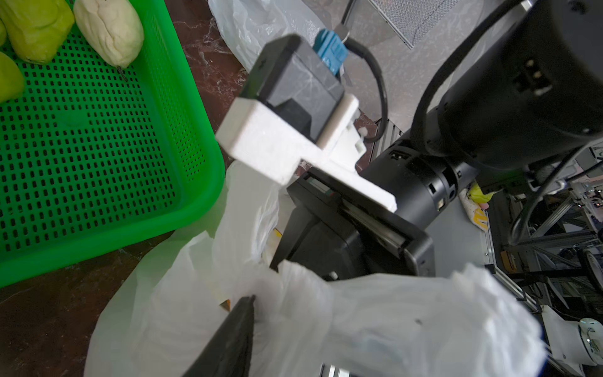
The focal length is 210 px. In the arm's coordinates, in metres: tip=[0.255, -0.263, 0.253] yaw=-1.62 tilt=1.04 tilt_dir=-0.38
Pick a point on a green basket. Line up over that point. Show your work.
Green basket: at (111, 162)
Spot straight below the gripper: (214, 306)
Gap right in the image ≈ -0.159 m
Gap up in the image ≈ 0.158 m
Image right, in the arm's axes = (cos(yaw), sin(yaw)) = (cos(-1.62), sin(-1.62)) = (-0.049, -0.999)
Image up, in the arm's axes = (-sin(yaw), cos(yaw)) = (0.999, -0.049)
Move = gap right × image right + gap up × image up = -0.159 × (-0.049, -0.999) + 0.158 × (0.999, -0.049) = (0.166, 0.151) m
Goal = tip + move = (0.255, -0.263) + (0.166, 0.151) = (0.421, -0.112) m
Distance to move = √(0.166² + 0.151²) = 0.224 m
Already lined up (within 0.02 m)? 0.224 ≥ 0.02, so no
